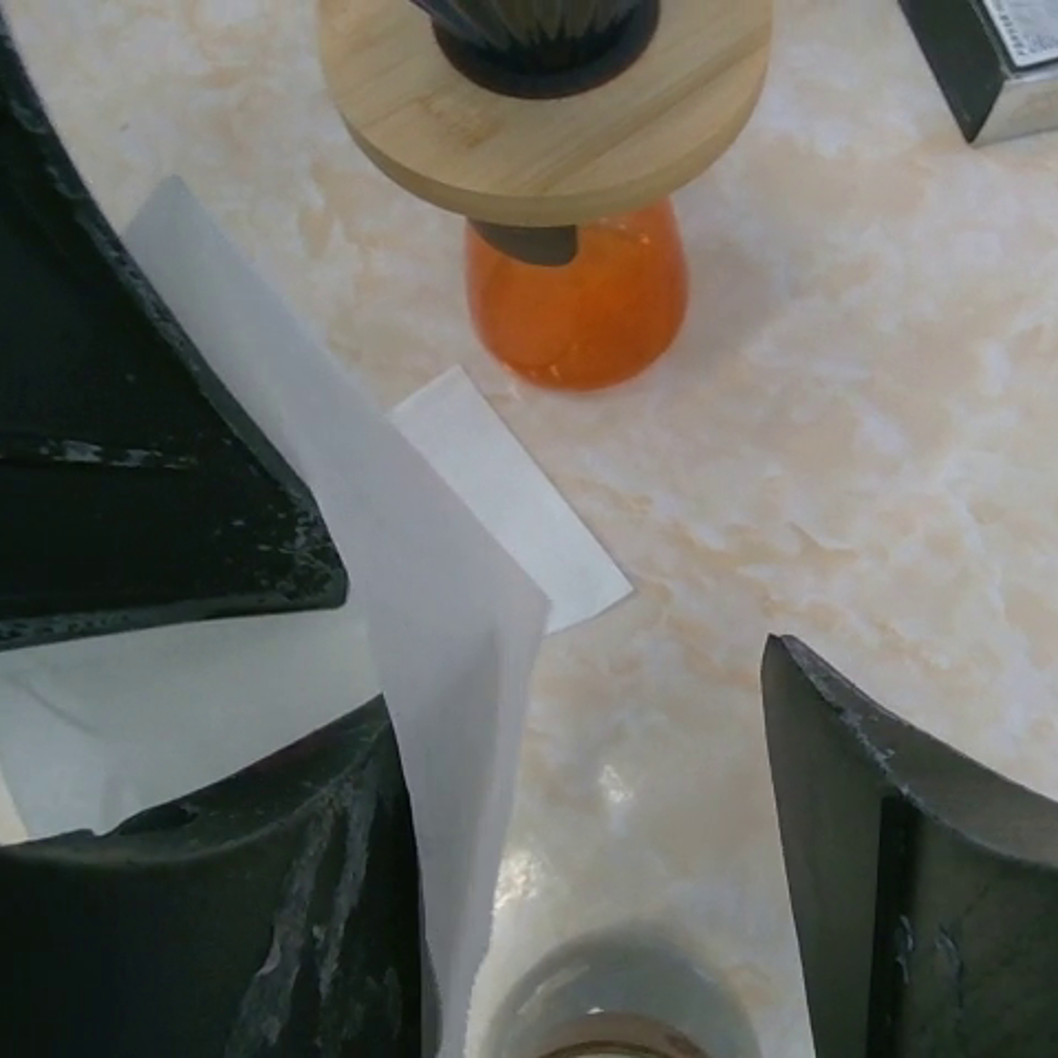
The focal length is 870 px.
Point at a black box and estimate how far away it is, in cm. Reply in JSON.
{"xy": [1017, 65], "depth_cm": 34.8}
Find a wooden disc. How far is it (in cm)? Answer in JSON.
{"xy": [538, 164], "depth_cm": 20.9}
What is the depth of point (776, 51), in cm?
40.1
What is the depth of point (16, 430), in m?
0.104
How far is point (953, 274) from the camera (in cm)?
36.4
